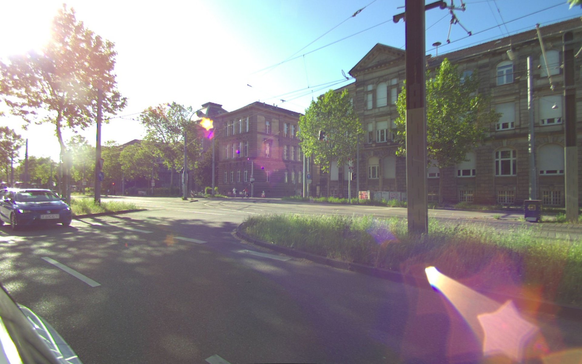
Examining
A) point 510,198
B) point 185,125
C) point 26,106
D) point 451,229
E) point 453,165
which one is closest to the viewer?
point 451,229

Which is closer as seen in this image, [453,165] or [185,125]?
[453,165]

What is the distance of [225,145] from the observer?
204 ft

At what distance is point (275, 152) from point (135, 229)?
50.1m

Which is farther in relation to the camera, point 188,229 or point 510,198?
point 510,198

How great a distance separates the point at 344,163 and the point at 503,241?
101 ft

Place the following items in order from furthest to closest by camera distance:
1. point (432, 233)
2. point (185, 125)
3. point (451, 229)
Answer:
point (185, 125) > point (432, 233) > point (451, 229)

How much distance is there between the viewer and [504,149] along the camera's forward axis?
30271mm

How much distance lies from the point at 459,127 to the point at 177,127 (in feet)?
143

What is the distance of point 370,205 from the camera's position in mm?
29463

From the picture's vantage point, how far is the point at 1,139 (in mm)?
49540

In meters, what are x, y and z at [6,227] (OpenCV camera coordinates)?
(-10.26, 1.65, 11.08)

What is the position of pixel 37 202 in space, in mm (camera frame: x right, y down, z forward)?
(-9922, 835, 12049)

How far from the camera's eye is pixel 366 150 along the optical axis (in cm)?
3921

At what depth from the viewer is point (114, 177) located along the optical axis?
245 feet

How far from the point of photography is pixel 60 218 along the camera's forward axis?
39.4ft

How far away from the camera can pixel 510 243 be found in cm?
555

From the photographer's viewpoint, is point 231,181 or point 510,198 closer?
point 510,198

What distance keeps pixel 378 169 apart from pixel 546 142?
16.4 metres

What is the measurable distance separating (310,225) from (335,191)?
116 feet

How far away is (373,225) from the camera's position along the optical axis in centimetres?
796

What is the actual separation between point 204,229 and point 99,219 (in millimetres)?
7650

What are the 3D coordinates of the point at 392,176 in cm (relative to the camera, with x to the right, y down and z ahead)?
(1309, -54, 3727)
